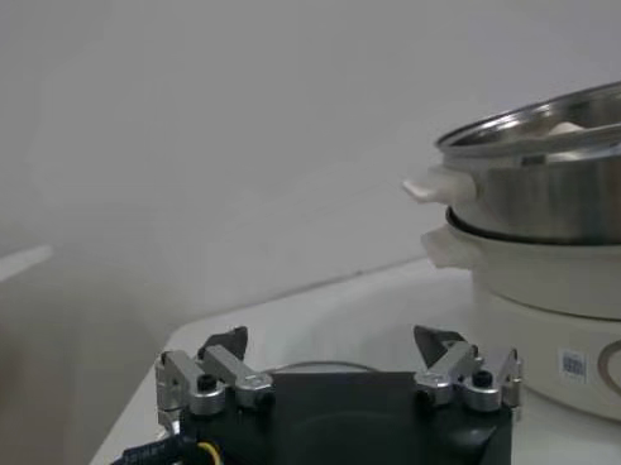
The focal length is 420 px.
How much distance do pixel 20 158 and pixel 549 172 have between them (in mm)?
746

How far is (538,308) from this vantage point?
311mm

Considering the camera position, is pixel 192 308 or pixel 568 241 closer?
pixel 568 241

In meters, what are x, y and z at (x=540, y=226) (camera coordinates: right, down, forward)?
(0.156, -0.004, 0.280)

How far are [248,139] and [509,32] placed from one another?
432mm

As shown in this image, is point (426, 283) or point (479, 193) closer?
point (479, 193)

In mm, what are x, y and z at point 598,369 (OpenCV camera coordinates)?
(201, 95, 286)

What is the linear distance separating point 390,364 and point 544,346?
0.18 meters

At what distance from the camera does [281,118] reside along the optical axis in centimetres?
65.8

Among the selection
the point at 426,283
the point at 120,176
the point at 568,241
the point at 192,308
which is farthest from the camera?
the point at 192,308

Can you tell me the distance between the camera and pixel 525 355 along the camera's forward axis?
33.4cm

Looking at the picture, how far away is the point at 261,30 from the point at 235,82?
0.278 ft

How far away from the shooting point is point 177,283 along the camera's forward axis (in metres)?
0.72

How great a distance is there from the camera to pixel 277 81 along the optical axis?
0.65 m

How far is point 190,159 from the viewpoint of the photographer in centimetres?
67.2

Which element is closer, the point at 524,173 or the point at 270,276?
the point at 524,173

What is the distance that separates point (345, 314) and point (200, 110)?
15.19 inches

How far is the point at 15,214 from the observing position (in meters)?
0.69

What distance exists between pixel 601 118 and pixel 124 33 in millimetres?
646

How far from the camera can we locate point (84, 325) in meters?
0.74

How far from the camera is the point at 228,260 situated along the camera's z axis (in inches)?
28.16

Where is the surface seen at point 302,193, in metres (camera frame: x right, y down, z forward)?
(-0.012, -0.063, 0.689)

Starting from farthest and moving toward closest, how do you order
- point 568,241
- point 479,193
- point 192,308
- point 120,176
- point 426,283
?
point 192,308 > point 120,176 > point 426,283 > point 479,193 > point 568,241
